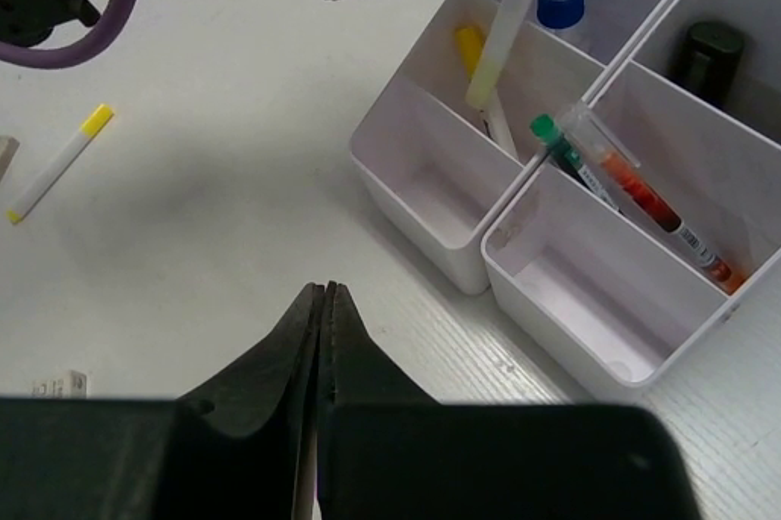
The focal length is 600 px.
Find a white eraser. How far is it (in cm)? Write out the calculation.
Pixel: (73, 378)
Endpoints: (32, 384), (85, 384)
Apparent size = 85 - 32 = 53 px
True size: about 3.4 cm
Distance = focal length * true size / apparent size = 600 * 3.4 / 53 = 38.5 cm
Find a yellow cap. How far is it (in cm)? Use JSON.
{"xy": [467, 37], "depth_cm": 31.9}
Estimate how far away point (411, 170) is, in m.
0.386
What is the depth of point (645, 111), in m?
0.265
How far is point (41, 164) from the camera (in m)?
0.509
